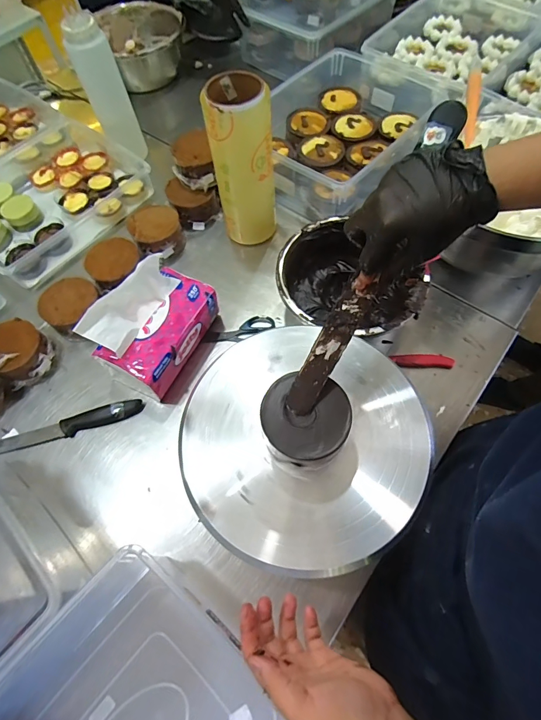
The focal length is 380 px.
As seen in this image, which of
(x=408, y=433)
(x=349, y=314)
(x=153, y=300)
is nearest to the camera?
(x=349, y=314)

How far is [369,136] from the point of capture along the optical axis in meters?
0.770

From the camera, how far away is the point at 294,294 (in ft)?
2.153

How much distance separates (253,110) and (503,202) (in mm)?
377

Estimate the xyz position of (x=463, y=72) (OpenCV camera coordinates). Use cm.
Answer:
(41.7, -62.1, 81.7)

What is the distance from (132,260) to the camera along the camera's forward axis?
2.179 ft

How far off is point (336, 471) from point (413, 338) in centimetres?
31.9

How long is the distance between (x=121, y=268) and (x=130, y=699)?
23.70 inches

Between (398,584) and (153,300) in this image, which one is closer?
(398,584)

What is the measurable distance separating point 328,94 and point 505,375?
3.500 ft

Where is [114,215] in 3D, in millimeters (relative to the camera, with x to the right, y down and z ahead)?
(-315, -293, 767)

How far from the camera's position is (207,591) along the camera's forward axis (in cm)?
49.6

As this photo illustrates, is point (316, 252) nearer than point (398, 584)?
No

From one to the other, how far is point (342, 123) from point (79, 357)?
0.695 metres

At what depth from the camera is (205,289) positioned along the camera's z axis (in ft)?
1.983

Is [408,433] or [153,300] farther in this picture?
[153,300]

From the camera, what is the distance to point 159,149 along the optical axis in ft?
2.990

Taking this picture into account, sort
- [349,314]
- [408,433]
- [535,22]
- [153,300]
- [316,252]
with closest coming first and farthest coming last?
[349,314] < [408,433] < [153,300] < [316,252] < [535,22]

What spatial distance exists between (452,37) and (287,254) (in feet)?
2.414

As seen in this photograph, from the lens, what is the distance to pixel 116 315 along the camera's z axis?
0.534 m

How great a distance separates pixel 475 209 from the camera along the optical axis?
0.295 meters

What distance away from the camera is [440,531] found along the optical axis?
1.321 feet

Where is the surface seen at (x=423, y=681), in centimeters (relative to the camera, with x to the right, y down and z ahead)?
(15.4, 32.3, 37.9)
